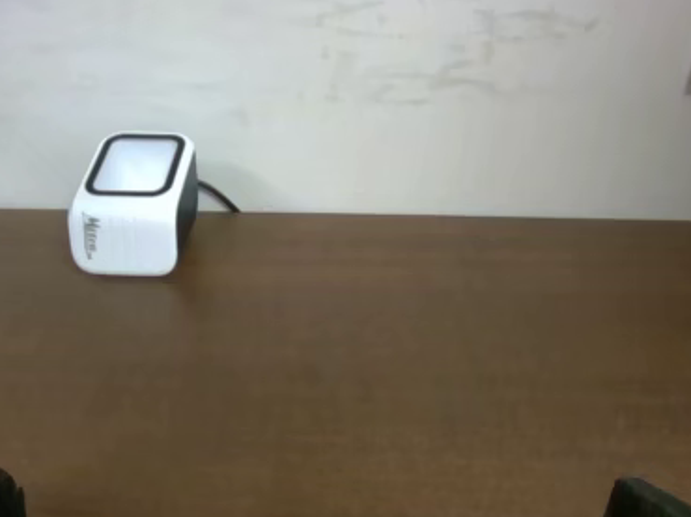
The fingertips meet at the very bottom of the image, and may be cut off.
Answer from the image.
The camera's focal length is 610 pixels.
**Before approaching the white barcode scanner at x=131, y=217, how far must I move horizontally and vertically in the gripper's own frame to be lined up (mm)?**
146 to the left, 82 down

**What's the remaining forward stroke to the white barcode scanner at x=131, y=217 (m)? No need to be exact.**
0.39

